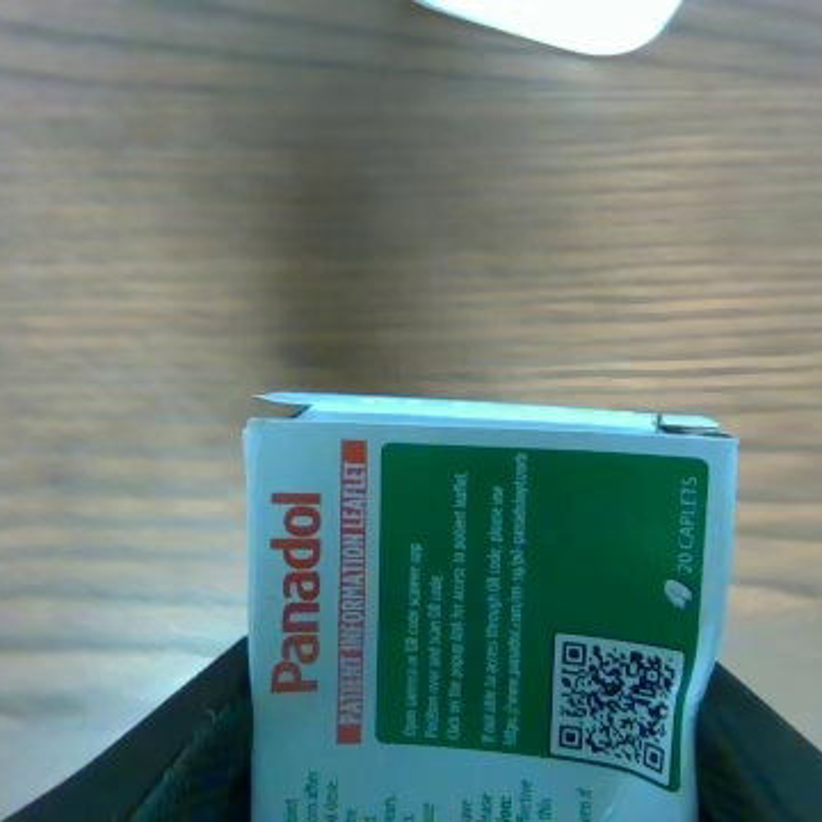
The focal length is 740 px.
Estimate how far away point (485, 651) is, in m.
0.074
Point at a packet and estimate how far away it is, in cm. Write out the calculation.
Position in the image: (489, 540)
Edge pixels: (250, 607), (722, 607)
Size in pixels = 722 − 250 = 472 px
Real size ≈ 4.7 cm
Depth = focal length × real size / size in pixels = 740 × 4.7 / 472 = 7.4 cm
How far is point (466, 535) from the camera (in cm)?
7.3
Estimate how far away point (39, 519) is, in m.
0.228
